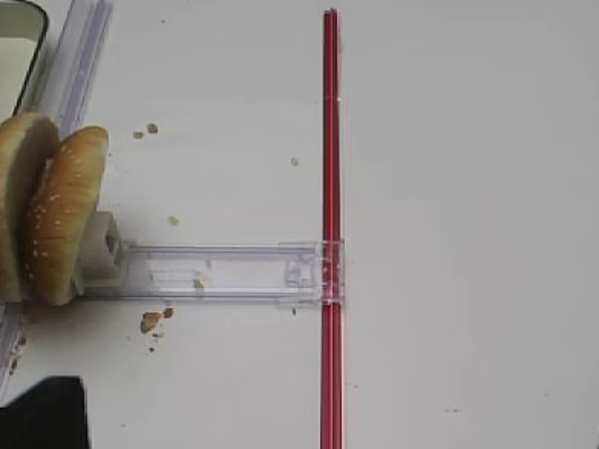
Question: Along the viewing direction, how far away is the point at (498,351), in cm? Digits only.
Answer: 37.2

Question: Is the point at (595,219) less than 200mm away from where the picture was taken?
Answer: Nope

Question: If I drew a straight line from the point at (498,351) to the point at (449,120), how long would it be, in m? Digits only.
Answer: 0.165

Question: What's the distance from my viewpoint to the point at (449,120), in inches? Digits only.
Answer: 18.6

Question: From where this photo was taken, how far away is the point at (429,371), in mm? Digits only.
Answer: 364

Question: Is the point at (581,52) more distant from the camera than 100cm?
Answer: Nope

